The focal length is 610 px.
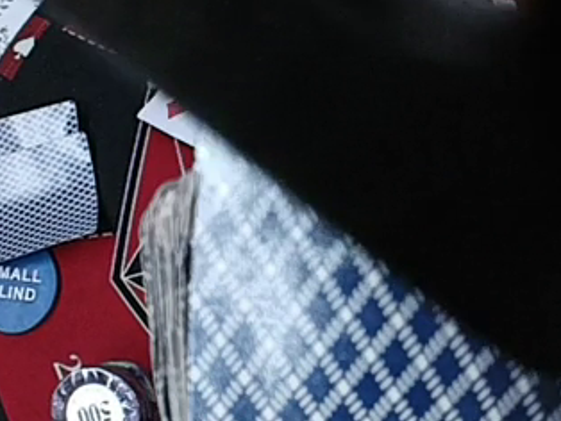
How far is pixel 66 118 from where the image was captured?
30.0cm

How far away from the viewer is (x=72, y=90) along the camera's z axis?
1.054ft

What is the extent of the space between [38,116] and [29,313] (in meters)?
0.10

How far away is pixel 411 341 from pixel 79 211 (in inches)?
10.51

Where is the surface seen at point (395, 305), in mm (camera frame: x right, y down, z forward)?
(9, 7, 44)

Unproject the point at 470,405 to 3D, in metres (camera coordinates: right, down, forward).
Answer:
(0.014, 0.015, 0.043)

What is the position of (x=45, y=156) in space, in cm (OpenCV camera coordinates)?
(-12.1, -2.8, 29.7)

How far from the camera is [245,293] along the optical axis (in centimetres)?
4.8

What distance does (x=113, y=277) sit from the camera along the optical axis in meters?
0.29

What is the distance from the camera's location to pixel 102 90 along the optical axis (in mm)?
321

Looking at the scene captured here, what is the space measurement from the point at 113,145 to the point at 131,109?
0.071 ft

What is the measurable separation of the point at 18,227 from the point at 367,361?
10.94 inches

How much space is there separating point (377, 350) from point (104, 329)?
257 mm

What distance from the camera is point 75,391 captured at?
0.790 ft

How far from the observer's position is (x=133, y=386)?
245 mm

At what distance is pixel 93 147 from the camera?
311 millimetres

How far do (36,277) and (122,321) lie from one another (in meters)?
0.05

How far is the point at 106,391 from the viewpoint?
240 millimetres
